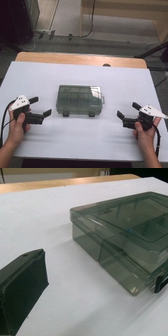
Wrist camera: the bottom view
distance to the surface at [21, 208] minus distance to the surface at [6, 324] (centimeters): 22.1
distance to the surface at [49, 198] minus distance to the surface at [98, 301] (centimeters): 16.8
distance to the surface at [22, 179] minus distance to the surface at [66, 206] (centimeters): 149.7
